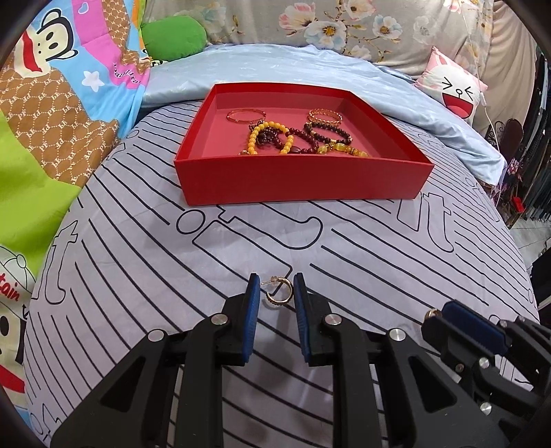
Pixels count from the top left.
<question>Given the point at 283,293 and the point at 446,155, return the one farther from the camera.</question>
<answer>point at 446,155</answer>
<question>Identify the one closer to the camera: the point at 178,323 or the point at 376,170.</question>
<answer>point at 178,323</answer>
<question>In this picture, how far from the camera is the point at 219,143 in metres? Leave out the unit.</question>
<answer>0.244</answer>
